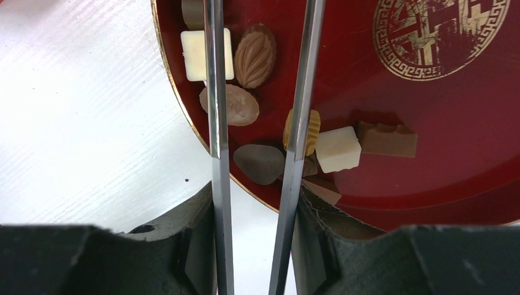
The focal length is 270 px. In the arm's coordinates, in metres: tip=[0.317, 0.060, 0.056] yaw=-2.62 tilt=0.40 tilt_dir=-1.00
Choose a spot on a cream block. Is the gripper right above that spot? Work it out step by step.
Cream block: pixel (338, 147)
Spot straight below the gripper: (257, 154)
Gap right in the picture ≈ 0.051 m
Gap up in the picture ≈ 0.008 m
Picture right, in the arm's axes = (cos(yaw), sin(yaw)) = (cos(-2.62), sin(-2.62)) = (-0.867, -0.498)
Picture up, in the arm's axes = (-sin(yaw), cos(yaw)) = (0.498, -0.867)
Move = gap right × picture right + gap up × picture up = 0.051 × (-0.867, -0.498) + 0.008 × (0.498, -0.867) = (-0.040, -0.032) m
Goal = tip + move = (0.317, 0.060) + (-0.040, -0.032) = (0.277, 0.028) m
Distance to move = √((-0.040)² + (-0.032)²) = 0.051 m
Lined up (within 0.02 m)? 0.051 ≥ 0.02, so no
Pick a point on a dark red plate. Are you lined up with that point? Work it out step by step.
Dark red plate: pixel (419, 59)
Spot straight below the gripper: (257, 154)
Gap right in the picture ≈ 0.097 m
Gap up in the picture ≈ 0.058 m
Picture right, in the arm's axes = (cos(yaw), sin(yaw)) = (cos(-2.62), sin(-2.62)) = (-0.867, -0.498)
Picture up, in the arm's axes = (-sin(yaw), cos(yaw)) = (0.498, -0.867)
Move = gap right × picture right + gap up × picture up = 0.097 × (-0.867, -0.498) + 0.058 × (0.498, -0.867) = (-0.055, -0.099) m
Goal = tip + move = (0.317, 0.060) + (-0.055, -0.099) = (0.262, -0.039) m
Distance to move = √((-0.055)² + (-0.099)²) = 0.113 m
Lined up (within 0.02 m)? 0.113 ≥ 0.02, so no
